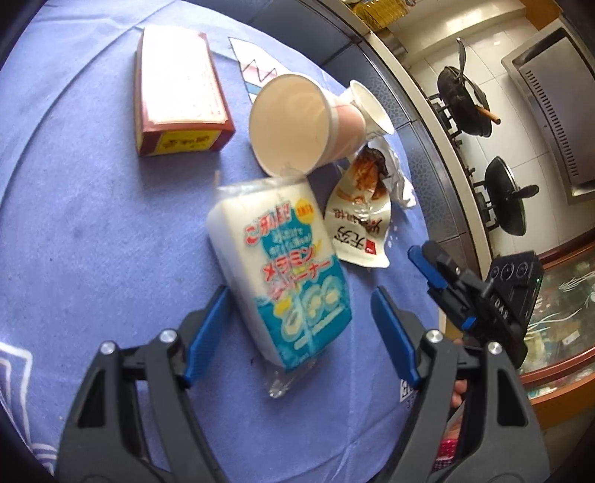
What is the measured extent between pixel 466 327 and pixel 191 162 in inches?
11.60

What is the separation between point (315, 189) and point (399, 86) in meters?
0.634

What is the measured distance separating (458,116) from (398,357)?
0.909 metres

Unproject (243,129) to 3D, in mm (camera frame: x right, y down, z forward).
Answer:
(-44, -81, 158)

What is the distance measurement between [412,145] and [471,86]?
13.63 inches

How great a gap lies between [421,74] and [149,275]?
1348mm

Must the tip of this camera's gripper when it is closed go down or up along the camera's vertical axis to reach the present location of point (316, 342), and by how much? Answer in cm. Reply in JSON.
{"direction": "down", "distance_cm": 2.2}

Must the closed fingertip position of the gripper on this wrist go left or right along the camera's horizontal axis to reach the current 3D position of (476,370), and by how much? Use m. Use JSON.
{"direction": "right", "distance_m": 0.069}

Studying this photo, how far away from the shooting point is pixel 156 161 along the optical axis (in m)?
0.109

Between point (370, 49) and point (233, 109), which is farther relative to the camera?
point (370, 49)

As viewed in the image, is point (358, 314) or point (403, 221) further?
point (403, 221)

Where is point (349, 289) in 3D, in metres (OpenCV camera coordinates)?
(0.042, 0.047, 0.193)

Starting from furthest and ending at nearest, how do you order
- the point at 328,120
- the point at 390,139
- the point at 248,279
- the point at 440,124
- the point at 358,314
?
the point at 440,124, the point at 390,139, the point at 358,314, the point at 328,120, the point at 248,279

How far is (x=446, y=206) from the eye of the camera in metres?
0.577

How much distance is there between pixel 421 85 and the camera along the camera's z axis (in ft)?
2.886

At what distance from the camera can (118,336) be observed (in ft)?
0.243

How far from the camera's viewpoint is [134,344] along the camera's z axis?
0.078m

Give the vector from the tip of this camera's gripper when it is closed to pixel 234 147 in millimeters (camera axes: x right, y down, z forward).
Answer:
(-47, -97, 19)

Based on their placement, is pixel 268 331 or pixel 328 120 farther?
pixel 328 120

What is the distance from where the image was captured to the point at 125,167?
9.5 centimetres

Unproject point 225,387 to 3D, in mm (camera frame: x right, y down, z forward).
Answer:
(-42, 84, 102)

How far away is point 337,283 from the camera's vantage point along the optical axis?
0.415ft

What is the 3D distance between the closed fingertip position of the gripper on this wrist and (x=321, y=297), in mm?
18

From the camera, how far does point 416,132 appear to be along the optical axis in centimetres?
57.7

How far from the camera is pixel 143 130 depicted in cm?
8.5

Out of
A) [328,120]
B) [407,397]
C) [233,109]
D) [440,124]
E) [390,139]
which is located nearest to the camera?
[328,120]

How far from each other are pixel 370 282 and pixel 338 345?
7.5cm
